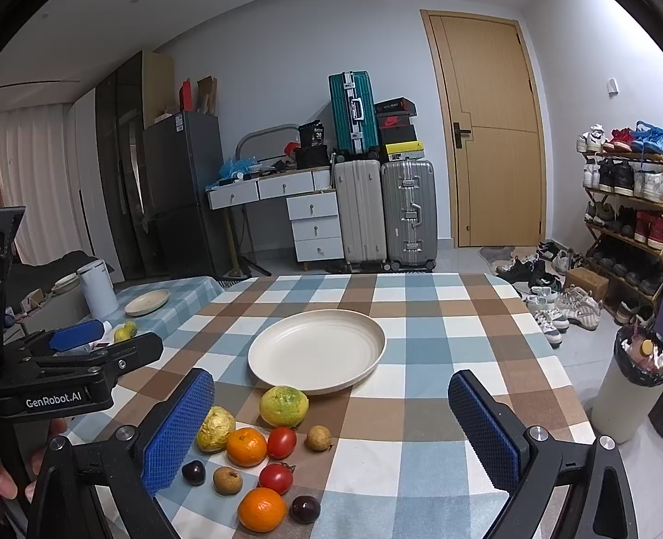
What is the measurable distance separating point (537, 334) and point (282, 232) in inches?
90.23

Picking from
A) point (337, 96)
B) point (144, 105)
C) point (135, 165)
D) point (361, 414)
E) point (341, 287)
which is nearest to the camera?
point (361, 414)

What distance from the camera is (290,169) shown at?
6.753 feet

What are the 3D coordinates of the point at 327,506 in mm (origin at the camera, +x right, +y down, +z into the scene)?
(-3, 202, 182)

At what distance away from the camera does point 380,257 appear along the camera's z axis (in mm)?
1948

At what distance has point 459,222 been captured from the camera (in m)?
2.231

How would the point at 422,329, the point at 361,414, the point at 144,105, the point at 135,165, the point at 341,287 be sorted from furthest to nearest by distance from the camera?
the point at 135,165, the point at 144,105, the point at 341,287, the point at 422,329, the point at 361,414

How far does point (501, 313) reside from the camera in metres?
0.438

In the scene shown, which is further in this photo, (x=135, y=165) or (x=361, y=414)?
(x=135, y=165)

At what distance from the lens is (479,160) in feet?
6.589

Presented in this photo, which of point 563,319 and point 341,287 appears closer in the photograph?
point 341,287

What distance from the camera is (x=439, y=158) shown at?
6.831 ft

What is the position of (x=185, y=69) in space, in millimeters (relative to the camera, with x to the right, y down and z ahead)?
(-1468, -2090, 2091)

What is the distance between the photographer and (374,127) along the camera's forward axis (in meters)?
1.730

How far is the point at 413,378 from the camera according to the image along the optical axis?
332 mm

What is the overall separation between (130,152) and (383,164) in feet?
7.456

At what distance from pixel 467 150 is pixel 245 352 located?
2.300m

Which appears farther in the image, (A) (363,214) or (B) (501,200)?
(B) (501,200)

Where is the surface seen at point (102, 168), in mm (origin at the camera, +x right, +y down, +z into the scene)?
(-2394, -1131, 2132)

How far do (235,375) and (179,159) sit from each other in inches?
84.10

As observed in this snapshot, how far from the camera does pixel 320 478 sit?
0.213 meters

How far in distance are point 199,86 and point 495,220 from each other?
2.979m

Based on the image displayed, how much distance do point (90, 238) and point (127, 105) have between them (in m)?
1.594
